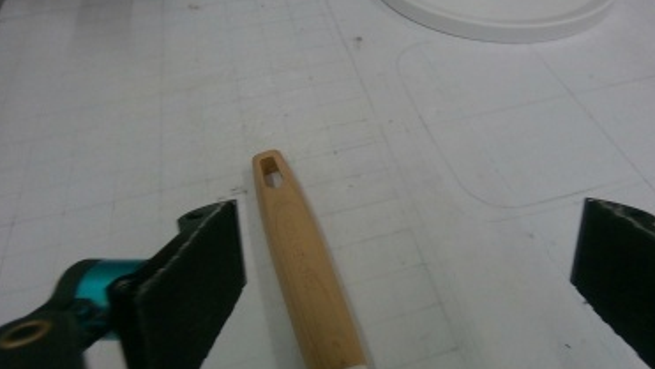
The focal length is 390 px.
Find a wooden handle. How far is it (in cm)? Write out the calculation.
Location: (313, 297)
Endpoints: (279, 279), (331, 262)
Span in the image = sqrt((331 - 279)^2 + (279 - 262)^2) = 55 px
Actual span: about 2.3 cm
Distance from the camera = focal length * actual span / span in the image = 390 * 2.3 / 55 = 16.3 cm
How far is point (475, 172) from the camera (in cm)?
20.7
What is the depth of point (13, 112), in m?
0.233
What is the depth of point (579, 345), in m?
0.156
